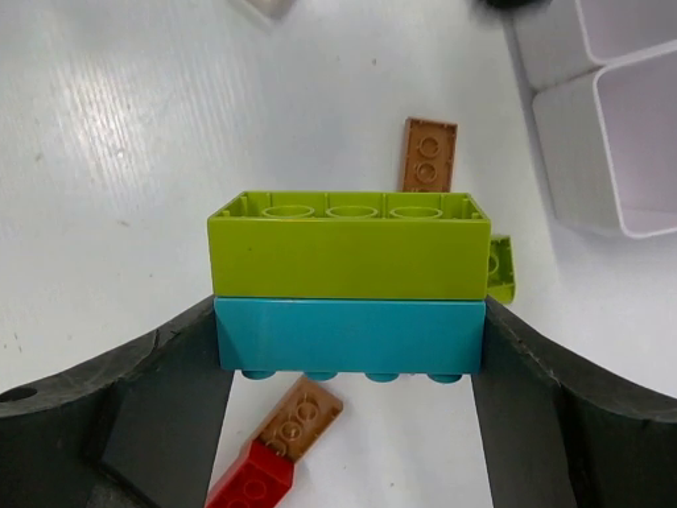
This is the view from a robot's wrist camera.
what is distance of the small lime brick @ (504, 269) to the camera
roughly 32.2 cm
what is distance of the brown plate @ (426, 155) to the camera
roughly 31.6 cm
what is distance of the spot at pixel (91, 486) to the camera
roughly 7.4 cm
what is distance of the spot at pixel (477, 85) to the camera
roughly 32.7 cm
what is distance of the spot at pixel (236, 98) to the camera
roughly 31.1 cm
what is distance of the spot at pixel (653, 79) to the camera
roughly 27.8 cm
